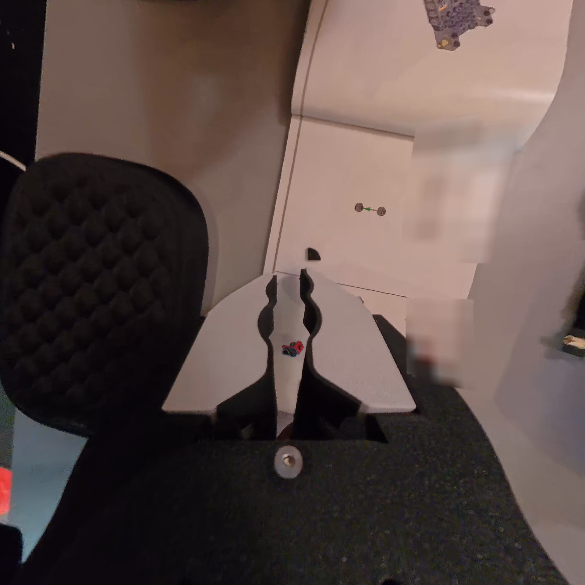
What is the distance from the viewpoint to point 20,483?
193 mm

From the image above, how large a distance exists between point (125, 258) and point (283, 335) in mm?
108

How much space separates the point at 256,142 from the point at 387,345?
5.59 inches

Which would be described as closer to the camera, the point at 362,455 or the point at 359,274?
the point at 362,455

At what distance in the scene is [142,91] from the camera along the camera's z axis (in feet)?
0.503

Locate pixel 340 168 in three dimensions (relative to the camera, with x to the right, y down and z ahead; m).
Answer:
(0.029, -0.075, 0.149)

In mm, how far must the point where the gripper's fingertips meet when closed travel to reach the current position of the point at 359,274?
45

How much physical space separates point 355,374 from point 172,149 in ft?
0.561

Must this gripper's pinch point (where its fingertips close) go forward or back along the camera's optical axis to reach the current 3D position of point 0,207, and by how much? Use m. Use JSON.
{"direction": "forward", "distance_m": 0.025}

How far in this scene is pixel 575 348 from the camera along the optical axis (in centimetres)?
14.3

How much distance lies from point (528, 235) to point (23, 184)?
0.303 metres

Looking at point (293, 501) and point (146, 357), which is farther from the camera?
point (146, 357)

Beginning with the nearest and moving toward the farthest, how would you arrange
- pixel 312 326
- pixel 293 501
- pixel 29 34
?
1. pixel 293 501
2. pixel 312 326
3. pixel 29 34

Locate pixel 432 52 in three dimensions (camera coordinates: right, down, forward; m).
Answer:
(0.073, -0.125, 0.128)

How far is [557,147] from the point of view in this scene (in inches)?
5.49

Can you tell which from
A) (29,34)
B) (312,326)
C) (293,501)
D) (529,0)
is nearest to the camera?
(293,501)

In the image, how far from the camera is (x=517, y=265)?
14.8 cm

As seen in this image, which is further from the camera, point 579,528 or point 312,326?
point 579,528

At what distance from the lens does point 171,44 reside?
14.9cm

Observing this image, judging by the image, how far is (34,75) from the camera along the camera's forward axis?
0.514ft

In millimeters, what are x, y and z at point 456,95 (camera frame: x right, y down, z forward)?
(86, -103, 128)

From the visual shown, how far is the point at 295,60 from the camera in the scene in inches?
5.70

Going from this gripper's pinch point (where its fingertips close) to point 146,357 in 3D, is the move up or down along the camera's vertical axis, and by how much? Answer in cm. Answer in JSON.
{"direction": "down", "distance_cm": 5.1}

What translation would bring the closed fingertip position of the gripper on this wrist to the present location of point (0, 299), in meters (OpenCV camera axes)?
(-0.183, 0.014, 0.011)

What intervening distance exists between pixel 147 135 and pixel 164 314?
115 millimetres

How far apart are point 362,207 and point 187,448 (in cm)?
14.6

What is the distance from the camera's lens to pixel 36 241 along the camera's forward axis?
0.150 m
